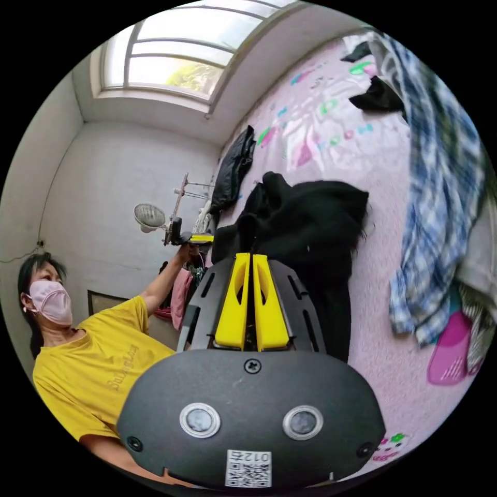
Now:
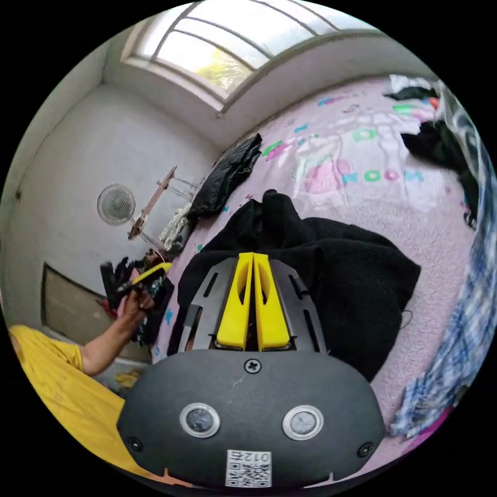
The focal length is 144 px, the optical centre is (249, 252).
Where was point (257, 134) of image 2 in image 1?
[248, 126]
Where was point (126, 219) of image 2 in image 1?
[159, 228]
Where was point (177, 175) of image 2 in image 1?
[190, 180]
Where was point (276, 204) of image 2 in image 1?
[273, 182]
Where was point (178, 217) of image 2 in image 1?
[202, 215]
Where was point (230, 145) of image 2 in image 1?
[227, 140]
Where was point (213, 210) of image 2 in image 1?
[231, 200]
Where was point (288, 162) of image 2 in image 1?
[278, 146]
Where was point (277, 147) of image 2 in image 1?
[267, 133]
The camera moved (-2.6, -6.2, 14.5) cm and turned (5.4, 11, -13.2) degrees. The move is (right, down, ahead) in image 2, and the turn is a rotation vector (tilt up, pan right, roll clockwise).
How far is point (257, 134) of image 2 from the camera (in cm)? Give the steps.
In image 1: (248, 126)
Lens distortion: too large to triangulate
Estimated depth ~ 79.6 cm
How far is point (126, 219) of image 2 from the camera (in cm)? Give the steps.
In image 1: (159, 228)
Lens distortion: too large to triangulate
Estimated depth ~ 69.2 cm
